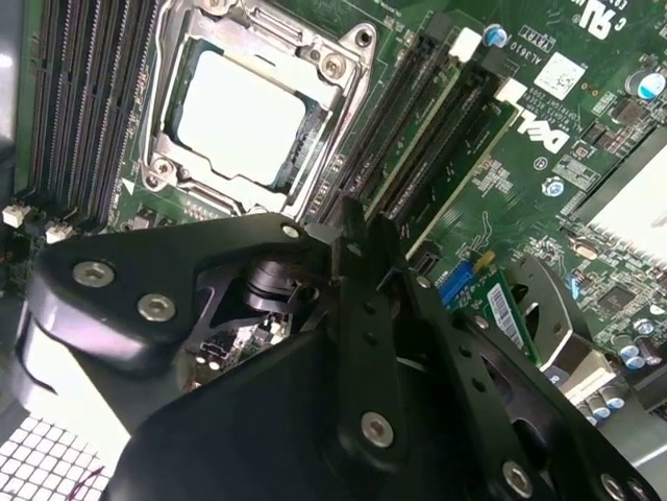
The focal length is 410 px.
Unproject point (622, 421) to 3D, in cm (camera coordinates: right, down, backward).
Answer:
(15.2, 9.1, -21.4)

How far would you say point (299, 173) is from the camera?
17.1 centimetres

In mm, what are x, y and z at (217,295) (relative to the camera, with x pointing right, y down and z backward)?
(-27, 12, -98)

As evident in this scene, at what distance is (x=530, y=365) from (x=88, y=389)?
4.01 inches

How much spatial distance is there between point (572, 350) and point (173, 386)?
0.362 ft

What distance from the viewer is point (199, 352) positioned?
0.228 m

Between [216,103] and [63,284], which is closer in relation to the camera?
[63,284]

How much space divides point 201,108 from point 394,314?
0.354 ft

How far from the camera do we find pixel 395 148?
0.163 metres

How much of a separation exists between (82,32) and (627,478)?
21.2 centimetres

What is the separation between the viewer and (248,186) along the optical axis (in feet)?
0.571

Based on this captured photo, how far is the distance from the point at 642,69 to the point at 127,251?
0.553 ft

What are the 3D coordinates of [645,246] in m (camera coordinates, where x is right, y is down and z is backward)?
(0.122, 0.000, -0.159)

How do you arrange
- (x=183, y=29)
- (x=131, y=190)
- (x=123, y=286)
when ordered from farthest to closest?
(x=131, y=190), (x=183, y=29), (x=123, y=286)

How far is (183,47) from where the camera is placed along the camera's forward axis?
149 millimetres

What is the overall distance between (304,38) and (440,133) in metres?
0.060

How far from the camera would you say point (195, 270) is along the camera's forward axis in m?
0.084

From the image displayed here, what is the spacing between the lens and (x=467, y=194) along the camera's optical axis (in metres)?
0.170

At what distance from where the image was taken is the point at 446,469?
0.069 metres

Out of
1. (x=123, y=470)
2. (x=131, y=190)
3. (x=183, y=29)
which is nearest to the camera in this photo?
(x=123, y=470)

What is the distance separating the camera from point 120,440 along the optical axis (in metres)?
0.064

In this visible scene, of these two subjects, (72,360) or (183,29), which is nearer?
(72,360)
